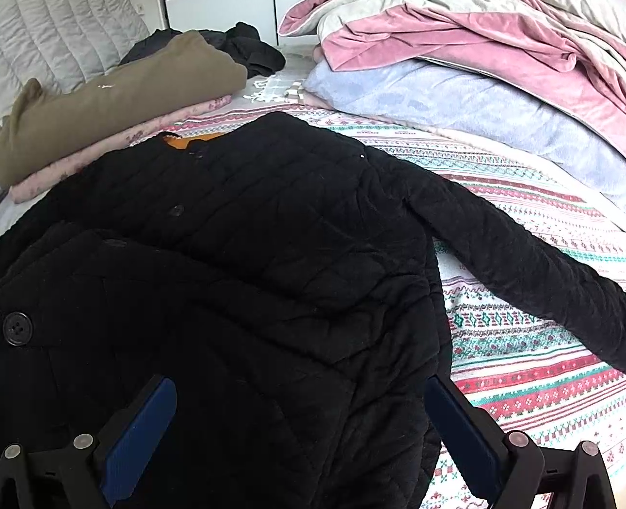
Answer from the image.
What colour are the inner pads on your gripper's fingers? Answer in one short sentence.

The pads are dark blue.

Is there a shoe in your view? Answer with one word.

No

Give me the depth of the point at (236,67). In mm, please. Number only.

584

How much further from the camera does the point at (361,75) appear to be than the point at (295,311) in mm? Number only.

241

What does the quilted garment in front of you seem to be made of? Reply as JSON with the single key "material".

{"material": "fabric"}

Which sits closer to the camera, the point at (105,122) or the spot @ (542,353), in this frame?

spot @ (542,353)

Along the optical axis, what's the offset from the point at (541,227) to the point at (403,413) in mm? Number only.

-170

